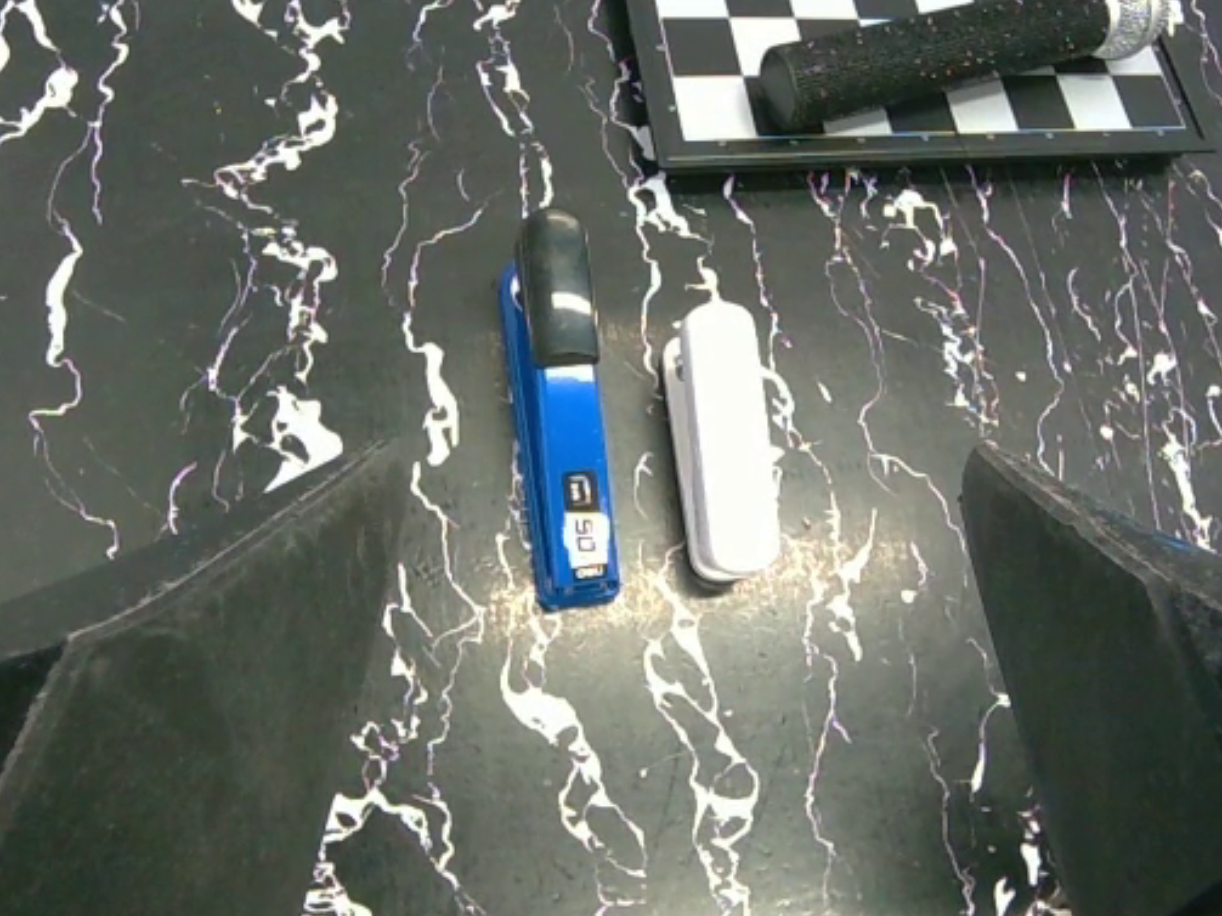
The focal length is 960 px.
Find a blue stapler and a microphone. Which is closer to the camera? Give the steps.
Blue stapler: pixel (545, 290), depth: about 36.4 cm
Microphone: pixel (1106, 15), depth: about 47.9 cm
Comparison: 36.4 < 47.9
Closer to the camera: blue stapler
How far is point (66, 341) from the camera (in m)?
0.368
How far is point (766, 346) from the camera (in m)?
0.435
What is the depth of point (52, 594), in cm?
8.9
